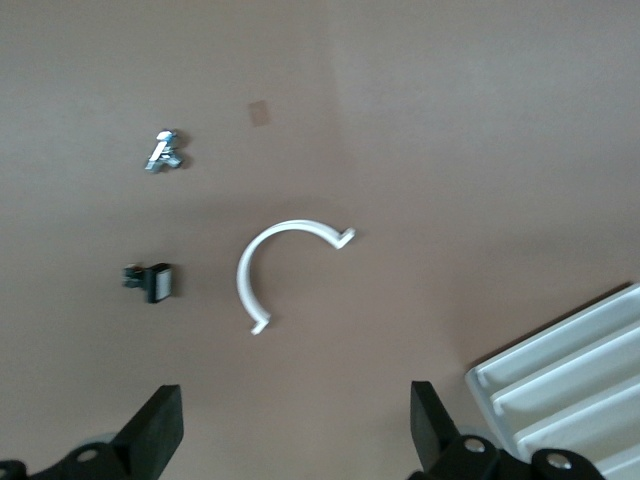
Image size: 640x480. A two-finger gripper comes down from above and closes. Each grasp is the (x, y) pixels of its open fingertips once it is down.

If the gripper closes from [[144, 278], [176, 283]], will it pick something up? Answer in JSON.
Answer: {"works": true}

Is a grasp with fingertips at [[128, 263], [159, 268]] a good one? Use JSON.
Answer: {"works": false, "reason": "finger_hits_object"}

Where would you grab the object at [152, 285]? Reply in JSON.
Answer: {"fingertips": [[156, 305], [160, 255]]}

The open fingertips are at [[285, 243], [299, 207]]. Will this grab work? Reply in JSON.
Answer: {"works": true}

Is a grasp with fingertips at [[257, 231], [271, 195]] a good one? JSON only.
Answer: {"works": false, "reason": "finger_hits_object"}

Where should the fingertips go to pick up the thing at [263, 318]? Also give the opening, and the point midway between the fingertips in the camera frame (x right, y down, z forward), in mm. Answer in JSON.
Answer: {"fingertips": [[249, 233], [266, 248]], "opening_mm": 31, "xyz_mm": [-89, -4, 528]}

